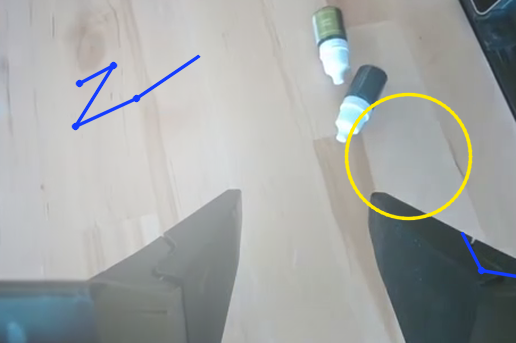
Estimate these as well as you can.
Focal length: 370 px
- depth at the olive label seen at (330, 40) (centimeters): 22.2
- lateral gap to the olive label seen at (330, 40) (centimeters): right by 2.0
